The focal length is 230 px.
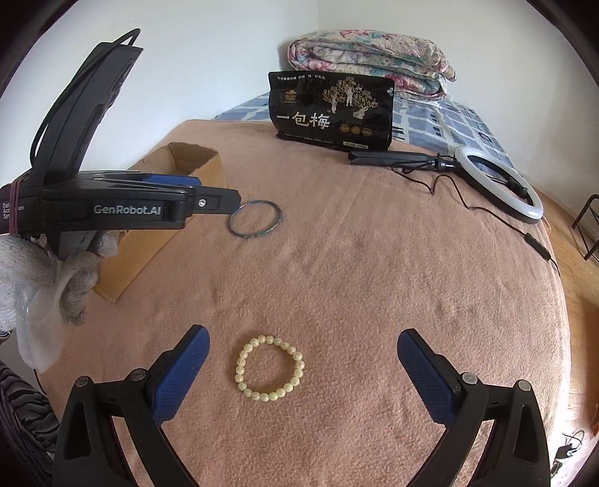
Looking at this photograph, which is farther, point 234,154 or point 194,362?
point 234,154

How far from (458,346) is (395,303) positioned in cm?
8.4

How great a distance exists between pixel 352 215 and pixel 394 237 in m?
0.062

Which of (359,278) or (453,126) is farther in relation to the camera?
(453,126)

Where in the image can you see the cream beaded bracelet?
(270, 368)

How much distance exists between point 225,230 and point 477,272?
328mm

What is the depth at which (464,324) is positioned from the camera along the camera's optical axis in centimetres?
19.1

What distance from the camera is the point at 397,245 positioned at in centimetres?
25.8

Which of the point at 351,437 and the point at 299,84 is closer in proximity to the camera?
the point at 351,437

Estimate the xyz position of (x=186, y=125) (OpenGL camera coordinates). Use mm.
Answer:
(-333, 390, -521)

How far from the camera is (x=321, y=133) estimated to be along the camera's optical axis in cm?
37.9

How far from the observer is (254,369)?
0.602 feet

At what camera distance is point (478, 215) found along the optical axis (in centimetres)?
29.0

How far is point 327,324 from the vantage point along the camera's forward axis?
20.5 cm

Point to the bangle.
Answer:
[254,218]

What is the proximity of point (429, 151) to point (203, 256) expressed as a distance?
1.589 feet

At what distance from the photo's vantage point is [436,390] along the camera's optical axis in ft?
0.218

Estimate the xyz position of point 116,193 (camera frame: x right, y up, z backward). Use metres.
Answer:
(-0.083, 0.030, -0.075)

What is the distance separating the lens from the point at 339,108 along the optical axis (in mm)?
334
